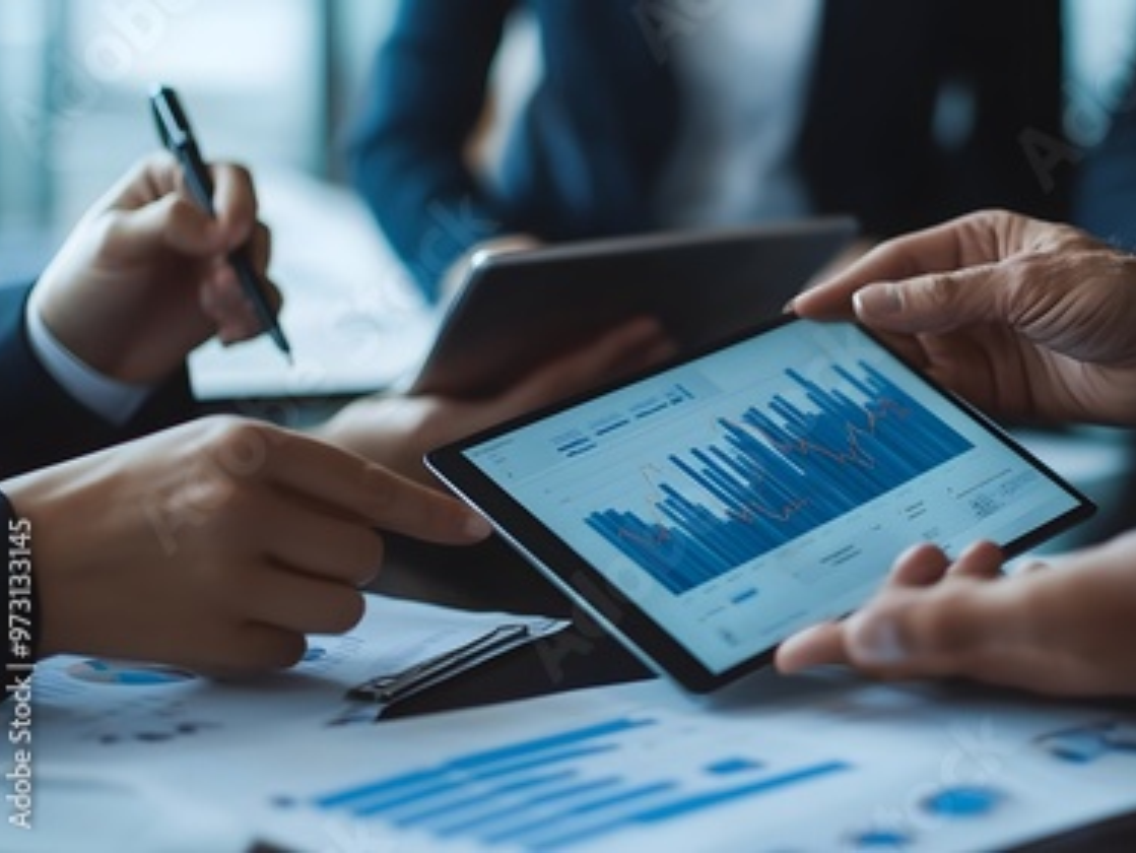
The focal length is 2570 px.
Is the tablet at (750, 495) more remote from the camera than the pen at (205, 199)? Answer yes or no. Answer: No.
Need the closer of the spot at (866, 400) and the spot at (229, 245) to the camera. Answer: The spot at (866, 400).
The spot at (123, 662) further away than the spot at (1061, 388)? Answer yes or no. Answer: No.
